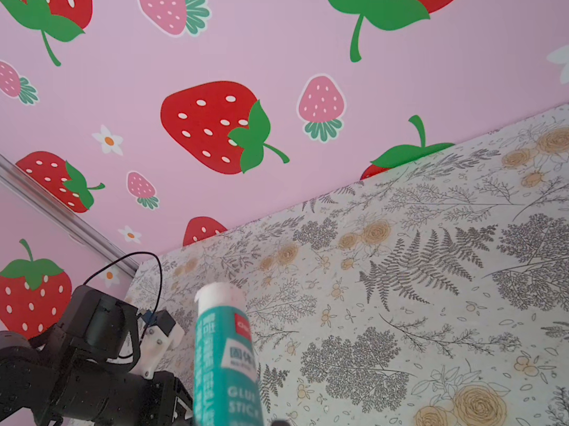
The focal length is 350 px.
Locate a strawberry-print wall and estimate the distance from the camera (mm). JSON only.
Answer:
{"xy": [223, 18], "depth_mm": 461}

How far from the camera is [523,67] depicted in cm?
46.2

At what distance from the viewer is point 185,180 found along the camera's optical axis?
26.12 inches

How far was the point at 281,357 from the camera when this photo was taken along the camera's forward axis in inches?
17.93

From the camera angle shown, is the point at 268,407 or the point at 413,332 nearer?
the point at 413,332

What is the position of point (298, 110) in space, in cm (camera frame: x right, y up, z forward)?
(1.4, 13.6, 53.3)

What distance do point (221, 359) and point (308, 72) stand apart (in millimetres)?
451

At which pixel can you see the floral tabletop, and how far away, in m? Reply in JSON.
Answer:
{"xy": [548, 262], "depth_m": 0.370}

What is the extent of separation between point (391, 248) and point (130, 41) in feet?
1.467

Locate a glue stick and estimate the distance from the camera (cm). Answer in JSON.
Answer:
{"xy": [227, 372], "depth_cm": 9.3}

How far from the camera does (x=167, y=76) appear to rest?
20.69 inches

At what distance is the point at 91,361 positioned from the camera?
0.335 metres

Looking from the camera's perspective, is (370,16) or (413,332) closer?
(413,332)

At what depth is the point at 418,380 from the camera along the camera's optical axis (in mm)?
355

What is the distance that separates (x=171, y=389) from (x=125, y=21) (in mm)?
459

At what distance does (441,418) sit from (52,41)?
0.669 meters

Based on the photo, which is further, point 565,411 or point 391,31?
point 391,31

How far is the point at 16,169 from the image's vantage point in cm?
70.9

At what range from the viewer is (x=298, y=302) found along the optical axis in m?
0.501

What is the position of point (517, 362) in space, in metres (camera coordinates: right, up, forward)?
(0.195, -0.121, 0.327)
